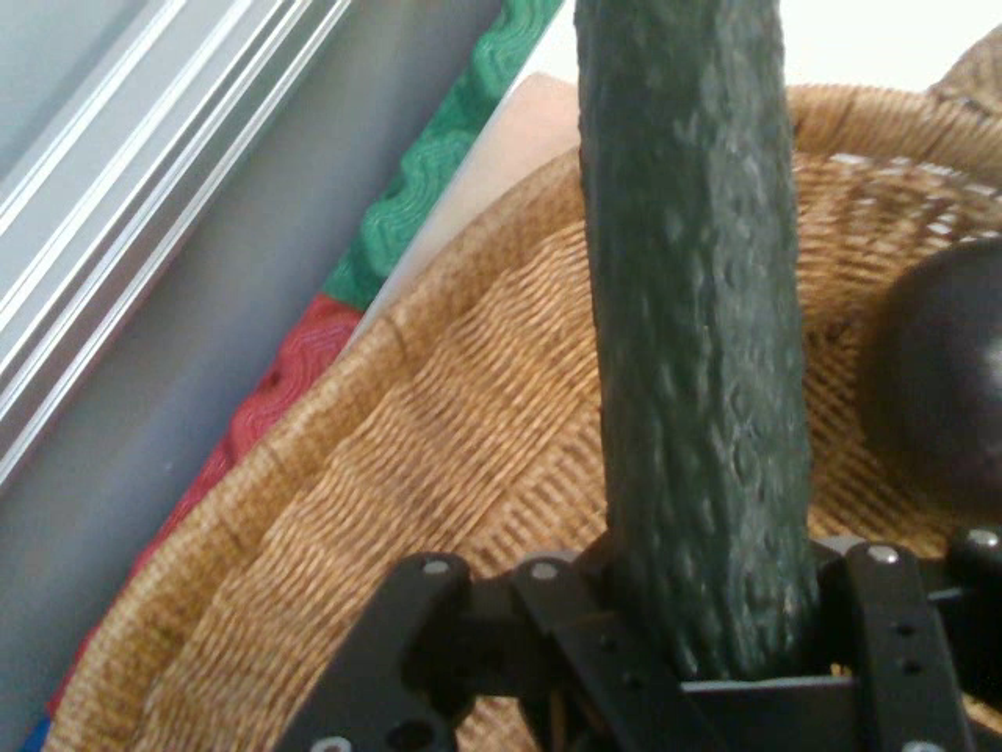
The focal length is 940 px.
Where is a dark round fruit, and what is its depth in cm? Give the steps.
Location: (930, 356)
Endpoints: (929, 257), (929, 491)
Span in pixels = 491 − 257 = 234 px
Physical span ≈ 6.5 cm
Distance = focal length × physical span ÷ span in pixels = 940 × 6.5 ÷ 234 = 26.1 cm
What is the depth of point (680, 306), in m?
0.130
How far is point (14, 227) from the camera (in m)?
0.434
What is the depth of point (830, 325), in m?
0.312
